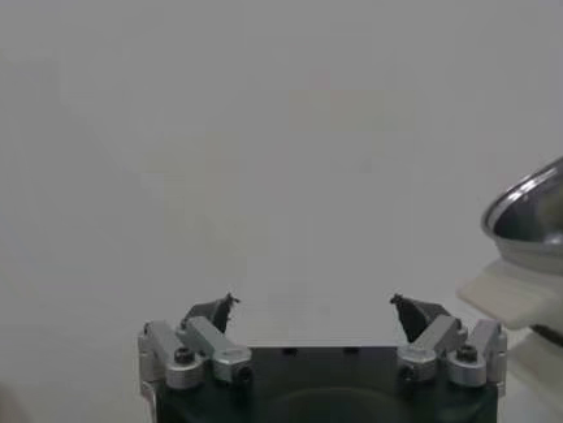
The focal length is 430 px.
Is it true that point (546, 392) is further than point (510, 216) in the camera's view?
No

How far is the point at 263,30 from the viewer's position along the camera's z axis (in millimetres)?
564

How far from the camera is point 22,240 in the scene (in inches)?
23.31

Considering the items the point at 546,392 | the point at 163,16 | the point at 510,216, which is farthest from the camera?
the point at 163,16

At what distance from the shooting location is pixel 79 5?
22.15 inches

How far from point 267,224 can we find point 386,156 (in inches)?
7.40

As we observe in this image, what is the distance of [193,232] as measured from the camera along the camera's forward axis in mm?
591

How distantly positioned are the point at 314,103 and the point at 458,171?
0.720ft

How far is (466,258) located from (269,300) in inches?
11.10

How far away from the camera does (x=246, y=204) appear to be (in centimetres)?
58.7

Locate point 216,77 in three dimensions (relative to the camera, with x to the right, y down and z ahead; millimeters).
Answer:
(-86, -179, 570)

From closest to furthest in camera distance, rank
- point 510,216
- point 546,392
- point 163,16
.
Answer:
point 546,392 < point 510,216 < point 163,16

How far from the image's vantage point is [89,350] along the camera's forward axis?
1.987 ft

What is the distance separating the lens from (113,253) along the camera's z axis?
0.593 m

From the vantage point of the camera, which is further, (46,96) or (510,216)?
(46,96)

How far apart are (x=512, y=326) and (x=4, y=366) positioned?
0.655m

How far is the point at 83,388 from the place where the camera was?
2.002ft

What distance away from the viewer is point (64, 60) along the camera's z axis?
570 millimetres

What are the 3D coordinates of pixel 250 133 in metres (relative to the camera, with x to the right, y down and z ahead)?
(-0.042, -0.105, 0.577)

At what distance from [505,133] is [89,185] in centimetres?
57.3

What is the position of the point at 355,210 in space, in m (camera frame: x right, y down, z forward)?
(0.102, -0.002, 0.588)

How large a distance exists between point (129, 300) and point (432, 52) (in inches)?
21.02
